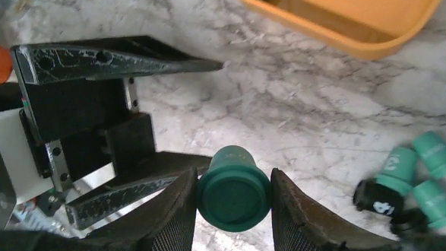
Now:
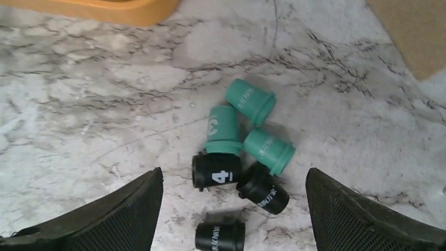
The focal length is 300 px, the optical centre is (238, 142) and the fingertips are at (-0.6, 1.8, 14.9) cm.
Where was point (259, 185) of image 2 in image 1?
[415, 231]
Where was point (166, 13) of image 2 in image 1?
[387, 54]
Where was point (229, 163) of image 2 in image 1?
[394, 199]
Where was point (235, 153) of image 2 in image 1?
[401, 193]
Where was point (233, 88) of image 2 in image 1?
[424, 138]
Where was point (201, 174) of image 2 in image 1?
[366, 198]
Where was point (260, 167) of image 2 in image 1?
[421, 215]
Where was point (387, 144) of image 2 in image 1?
out of view
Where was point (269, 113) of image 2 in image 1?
out of view
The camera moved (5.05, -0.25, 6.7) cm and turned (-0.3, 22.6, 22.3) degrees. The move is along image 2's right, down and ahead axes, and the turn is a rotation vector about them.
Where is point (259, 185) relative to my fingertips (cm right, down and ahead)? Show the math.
Match in image 1: (415, 231)
Lens distortion: small, but the point shifts too little to triangulate reliably
Depth by eye ≈ 26.3 cm
Right of the camera = (x - centre x) * depth / focal length = (259 - 238) * 26.3 / 300 = 1.8 cm
Down from the camera = (y - centre y) * depth / focal length = (185 - 142) * 26.3 / 300 = 3.8 cm
Offset = (right, down, depth) - fingertips = (1.8, 3.8, 26.3) - (-0.6, 1.8, 14.9) = (2.4, 2.0, 11.4) cm
Between the fingers? no
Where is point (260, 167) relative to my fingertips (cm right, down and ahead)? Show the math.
Match in image 1: (421, 215)
Lens distortion: small, but the point shifts too little to triangulate reliably
Depth by eye ≈ 27.2 cm
Right of the camera = (x - centre x) * depth / focal length = (260 - 238) * 27.2 / 300 = 2.0 cm
Down from the camera = (y - centre y) * depth / focal length = (167 - 142) * 27.2 / 300 = 2.3 cm
Offset = (right, down, depth) - fingertips = (2.0, 2.3, 27.2) - (-0.6, 1.8, 14.9) = (2.6, 0.5, 12.3) cm
Between the fingers? no
